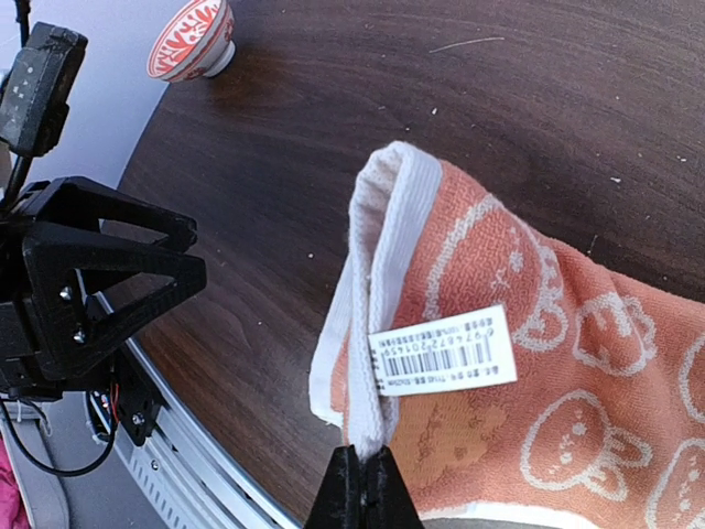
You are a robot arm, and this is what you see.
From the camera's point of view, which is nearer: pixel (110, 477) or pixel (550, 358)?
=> pixel (550, 358)
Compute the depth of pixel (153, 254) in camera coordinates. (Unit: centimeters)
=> 13.7 centimeters
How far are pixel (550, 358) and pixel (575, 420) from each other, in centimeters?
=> 3.6 centimeters
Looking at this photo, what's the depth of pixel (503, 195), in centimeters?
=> 19.8 centimeters
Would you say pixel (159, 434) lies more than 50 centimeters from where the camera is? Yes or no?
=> no
